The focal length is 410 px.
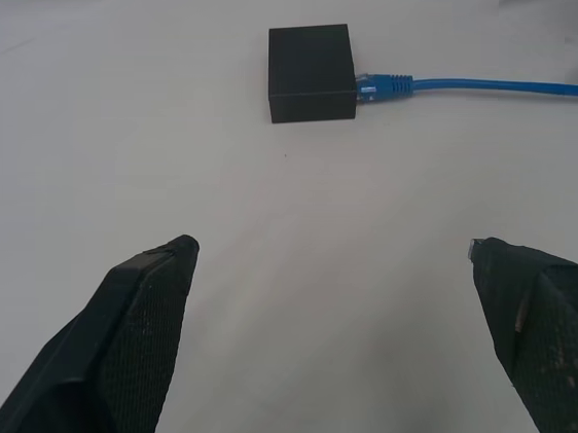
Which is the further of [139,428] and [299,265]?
[299,265]

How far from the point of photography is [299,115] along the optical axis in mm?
208

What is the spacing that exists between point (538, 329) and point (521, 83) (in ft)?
0.562

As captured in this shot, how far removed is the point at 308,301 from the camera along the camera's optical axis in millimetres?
157

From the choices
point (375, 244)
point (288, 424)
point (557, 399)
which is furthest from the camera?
point (375, 244)

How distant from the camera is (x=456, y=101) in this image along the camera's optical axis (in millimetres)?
206

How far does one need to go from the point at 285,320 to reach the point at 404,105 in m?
0.128

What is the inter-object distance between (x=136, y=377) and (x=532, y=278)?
0.072 meters

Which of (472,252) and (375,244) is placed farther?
(375,244)

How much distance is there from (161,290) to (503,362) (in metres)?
0.072

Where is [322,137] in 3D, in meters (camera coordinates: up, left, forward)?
(0.040, -0.017, 0.204)

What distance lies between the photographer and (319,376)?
0.137 meters

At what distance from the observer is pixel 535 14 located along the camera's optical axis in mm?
235

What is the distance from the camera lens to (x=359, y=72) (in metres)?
0.225

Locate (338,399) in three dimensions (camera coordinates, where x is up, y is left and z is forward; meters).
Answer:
(-0.060, -0.016, 0.132)

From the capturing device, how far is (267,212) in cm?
18.4

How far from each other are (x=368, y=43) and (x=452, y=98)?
6.2 centimetres

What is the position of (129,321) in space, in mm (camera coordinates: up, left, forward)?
(-17, 26, 66)

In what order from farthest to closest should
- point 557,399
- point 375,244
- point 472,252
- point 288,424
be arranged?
1. point 375,244
2. point 288,424
3. point 472,252
4. point 557,399

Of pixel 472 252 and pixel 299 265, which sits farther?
pixel 299 265

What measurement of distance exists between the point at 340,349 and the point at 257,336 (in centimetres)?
3.0

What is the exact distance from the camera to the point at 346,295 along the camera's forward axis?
15.6 cm

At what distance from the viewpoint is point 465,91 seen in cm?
20.9
